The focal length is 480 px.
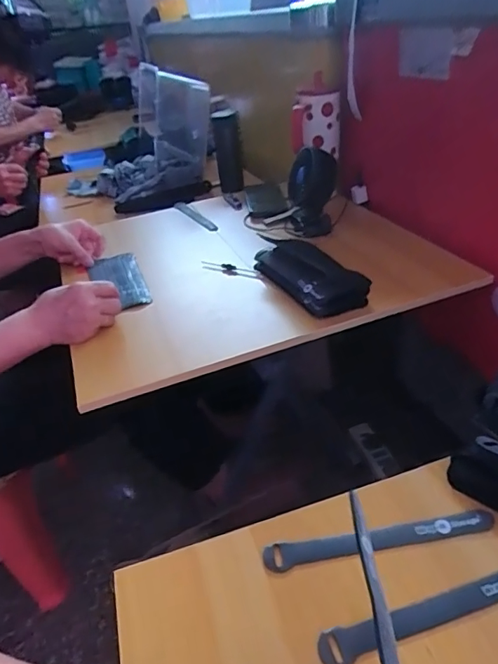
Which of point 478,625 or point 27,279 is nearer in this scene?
point 478,625

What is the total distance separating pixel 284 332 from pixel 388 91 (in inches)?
27.46

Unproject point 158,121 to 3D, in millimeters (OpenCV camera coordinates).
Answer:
(-488, -1132, 2592)

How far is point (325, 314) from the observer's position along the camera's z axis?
2.230ft

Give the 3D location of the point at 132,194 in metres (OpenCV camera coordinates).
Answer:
(-0.355, -0.417, 1.468)

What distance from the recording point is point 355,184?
109.2 cm

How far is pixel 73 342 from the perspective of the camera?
2.265 ft

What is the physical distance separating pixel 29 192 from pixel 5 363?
4.333 ft

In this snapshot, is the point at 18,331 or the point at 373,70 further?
the point at 373,70

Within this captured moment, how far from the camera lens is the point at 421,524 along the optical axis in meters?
0.430

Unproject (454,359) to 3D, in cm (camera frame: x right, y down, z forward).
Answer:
(47.6, 6.2, 111.6)

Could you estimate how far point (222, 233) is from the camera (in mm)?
1030

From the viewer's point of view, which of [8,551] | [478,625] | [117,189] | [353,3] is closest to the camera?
[478,625]

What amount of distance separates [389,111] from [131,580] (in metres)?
1.003

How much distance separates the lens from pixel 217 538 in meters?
0.436

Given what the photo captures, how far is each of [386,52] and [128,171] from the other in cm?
88.9

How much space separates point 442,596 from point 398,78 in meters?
0.988

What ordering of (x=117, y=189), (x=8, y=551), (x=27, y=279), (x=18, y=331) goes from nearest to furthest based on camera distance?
1. (x=18, y=331)
2. (x=8, y=551)
3. (x=27, y=279)
4. (x=117, y=189)

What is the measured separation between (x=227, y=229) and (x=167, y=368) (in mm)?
534

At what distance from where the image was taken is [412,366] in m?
1.141

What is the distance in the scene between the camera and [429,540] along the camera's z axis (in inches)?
16.51

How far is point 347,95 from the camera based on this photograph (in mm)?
1087

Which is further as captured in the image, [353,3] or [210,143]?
[210,143]
